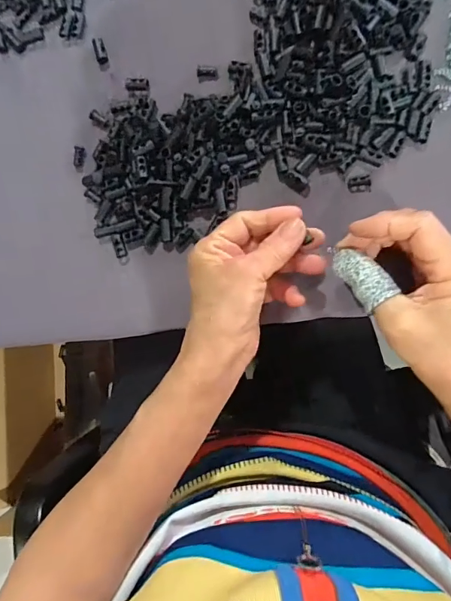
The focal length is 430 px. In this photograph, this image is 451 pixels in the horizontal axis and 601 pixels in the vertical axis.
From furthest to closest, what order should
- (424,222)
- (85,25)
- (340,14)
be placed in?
(85,25)
(340,14)
(424,222)

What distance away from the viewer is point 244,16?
0.348m

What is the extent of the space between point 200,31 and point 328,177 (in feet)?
0.530

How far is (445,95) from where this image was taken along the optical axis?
12.87 inches

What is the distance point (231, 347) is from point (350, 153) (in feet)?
0.590

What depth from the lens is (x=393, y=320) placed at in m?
0.266

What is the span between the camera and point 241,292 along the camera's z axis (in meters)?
0.265

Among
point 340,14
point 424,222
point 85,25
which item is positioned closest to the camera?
point 424,222

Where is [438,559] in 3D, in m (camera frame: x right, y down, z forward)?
(0.141, 0.172, 0.288)

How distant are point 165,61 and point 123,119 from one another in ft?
0.203

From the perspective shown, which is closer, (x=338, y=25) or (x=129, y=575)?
(x=129, y=575)

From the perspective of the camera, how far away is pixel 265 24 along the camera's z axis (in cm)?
34.4

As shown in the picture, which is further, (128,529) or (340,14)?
(340,14)

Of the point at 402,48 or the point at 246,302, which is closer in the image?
the point at 246,302

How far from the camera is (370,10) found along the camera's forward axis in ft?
1.042

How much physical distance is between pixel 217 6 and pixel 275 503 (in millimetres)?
391

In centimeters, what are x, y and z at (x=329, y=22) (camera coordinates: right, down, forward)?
(7.7, -20.6, 32.5)

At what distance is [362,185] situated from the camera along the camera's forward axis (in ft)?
1.086

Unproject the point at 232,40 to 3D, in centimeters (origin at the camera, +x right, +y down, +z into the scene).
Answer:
(0.5, -20.9, 35.1)

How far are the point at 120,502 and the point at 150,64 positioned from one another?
33.5 cm

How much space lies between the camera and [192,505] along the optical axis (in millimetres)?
309

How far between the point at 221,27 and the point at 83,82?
0.405 feet

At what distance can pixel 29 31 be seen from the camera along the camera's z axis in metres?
0.363
